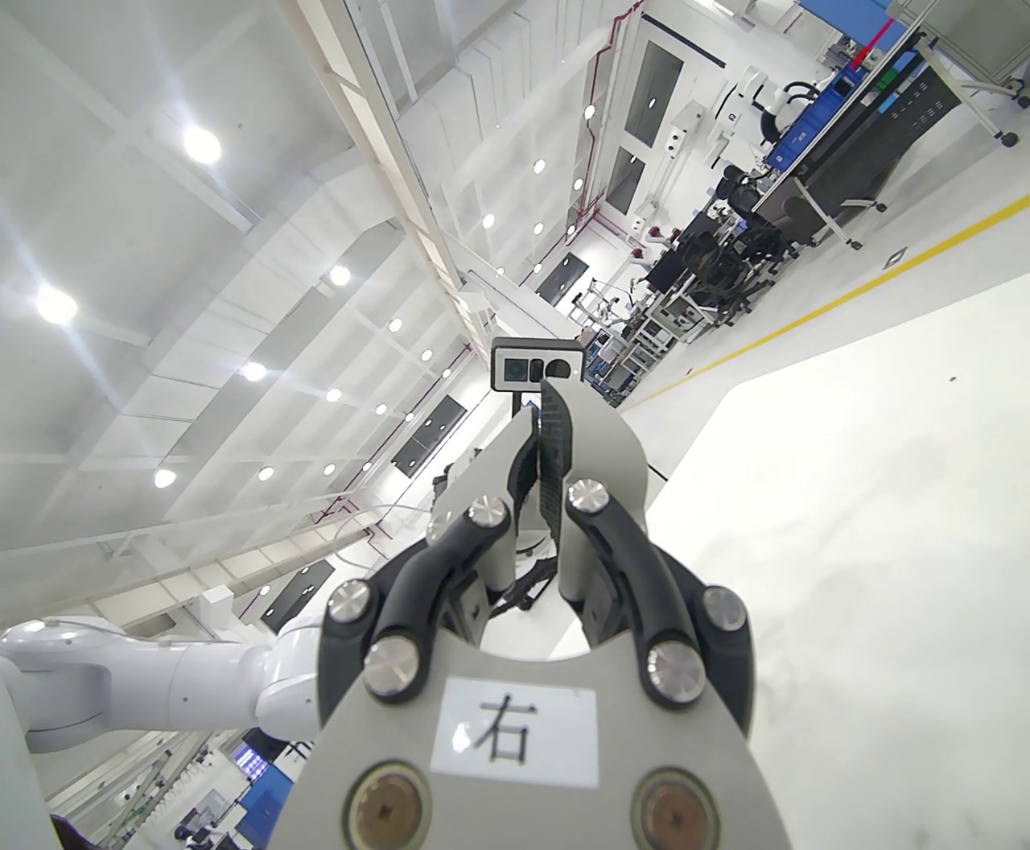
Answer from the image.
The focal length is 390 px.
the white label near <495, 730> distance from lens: 5.2 centimetres
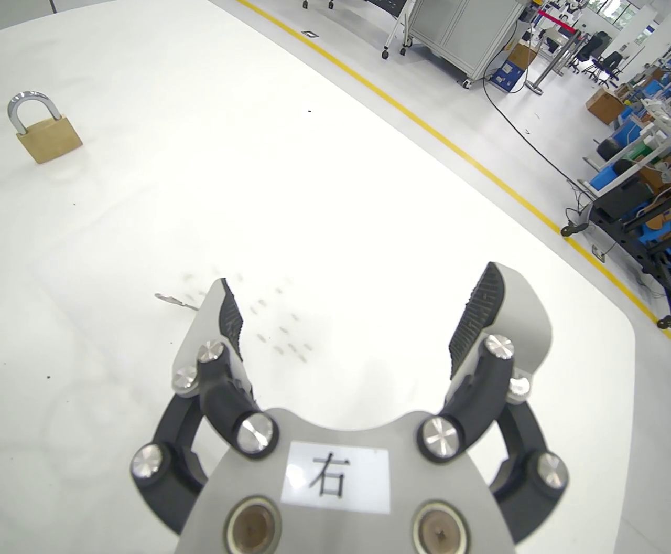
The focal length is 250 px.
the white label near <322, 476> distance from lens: 5.1 centimetres
